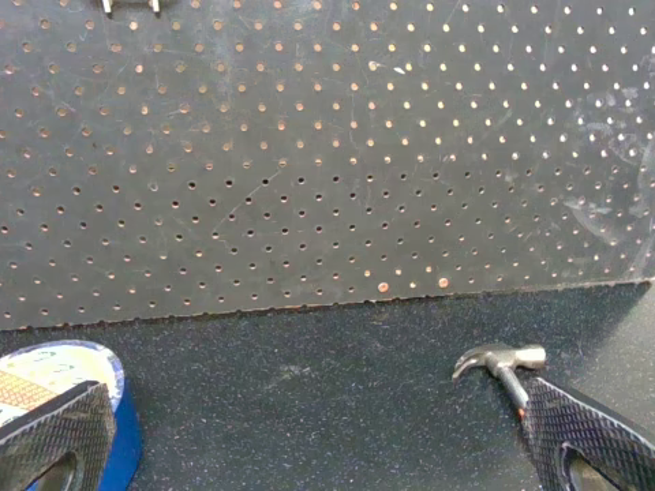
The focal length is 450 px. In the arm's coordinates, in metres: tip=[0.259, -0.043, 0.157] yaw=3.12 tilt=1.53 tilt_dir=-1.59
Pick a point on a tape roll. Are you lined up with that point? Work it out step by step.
Tape roll: pixel (23, 382)
Where the gripper would land if lowered straight down: below the image
Error right in the image ≈ -0.159 m
Error up in the image ≈ 0.097 m
Image right, in the arm's axes = (cos(yaw), sin(yaw)) = (cos(3.12), sin(3.12)) = (-1.000, 0.022)
Image up, in the arm's axes = (-sin(yaw), cos(yaw)) = (-0.022, -1.000)
Move = error right × image right + error up × image up = -0.159 × (-1.000, 0.022) + 0.097 × (-0.022, -1.000) = (0.157, -0.100) m
Target = tip + move = (0.259, -0.043) + (0.157, -0.100) = (0.416, -0.143) m
Length of the move = √(0.157² + (-0.100)²) = 0.186 m
Lined up (within 0.02 m)? 0.186 ≥ 0.02, so no
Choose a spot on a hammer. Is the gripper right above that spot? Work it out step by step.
Hammer: pixel (500, 360)
Where the gripper would land if lowered straight down: below the image
Error right in the image ≈ 0.121 m
Error up in the image ≈ 0.150 m
Image right, in the arm's axes = (cos(yaw), sin(yaw)) = (cos(3.12), sin(3.12)) = (-1.000, 0.022)
Image up, in the arm's axes = (-sin(yaw), cos(yaw)) = (-0.022, -1.000)
Move = error right × image right + error up × image up = 0.121 × (-1.000, 0.022) + 0.150 × (-0.022, -1.000) = (-0.124, -0.147) m
Target = tip + move = (0.259, -0.043) + (-0.124, -0.147) = (0.135, -0.190) m
Length of the move = √((-0.124)² + (-0.147)²) = 0.192 m
Lined up (within 0.02 m)? 0.192 ≥ 0.02, so no
